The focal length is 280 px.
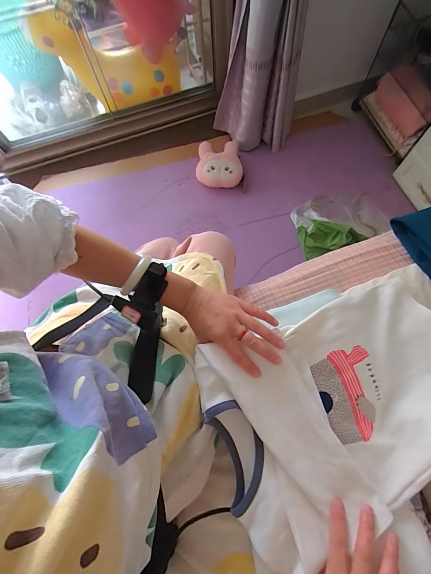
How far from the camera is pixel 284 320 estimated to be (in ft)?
1.60

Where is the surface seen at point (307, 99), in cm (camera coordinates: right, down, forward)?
(42.6, -86.8, 125.8)

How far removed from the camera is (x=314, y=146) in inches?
49.09

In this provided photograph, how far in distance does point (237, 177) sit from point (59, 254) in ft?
3.17

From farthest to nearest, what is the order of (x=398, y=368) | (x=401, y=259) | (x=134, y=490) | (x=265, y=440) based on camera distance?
(x=401, y=259) → (x=398, y=368) → (x=265, y=440) → (x=134, y=490)

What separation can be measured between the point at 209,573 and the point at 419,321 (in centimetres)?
47.6

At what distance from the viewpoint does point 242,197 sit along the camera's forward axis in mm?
1177

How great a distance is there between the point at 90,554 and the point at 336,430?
13.00 inches

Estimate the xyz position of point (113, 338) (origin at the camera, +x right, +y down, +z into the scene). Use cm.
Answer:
(-14.3, 7.2, 40.1)

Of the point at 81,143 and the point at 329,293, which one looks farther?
the point at 81,143

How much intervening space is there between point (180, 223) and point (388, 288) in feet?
2.78

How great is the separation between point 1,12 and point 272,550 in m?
1.73

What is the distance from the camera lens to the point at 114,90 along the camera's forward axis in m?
1.11

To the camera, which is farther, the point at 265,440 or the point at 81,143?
the point at 81,143

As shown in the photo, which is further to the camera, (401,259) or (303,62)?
(303,62)

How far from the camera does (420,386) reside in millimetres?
401

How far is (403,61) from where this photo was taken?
1.17m

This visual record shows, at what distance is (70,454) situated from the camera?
20.1 centimetres

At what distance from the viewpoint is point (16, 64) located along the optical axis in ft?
3.96

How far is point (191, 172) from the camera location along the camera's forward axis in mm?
1186

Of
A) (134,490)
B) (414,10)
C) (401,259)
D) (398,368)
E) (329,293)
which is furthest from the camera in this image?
(414,10)

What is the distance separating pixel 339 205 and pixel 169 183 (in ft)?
2.35

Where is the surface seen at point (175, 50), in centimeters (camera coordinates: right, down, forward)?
(-19.0, -115.9, 134.0)
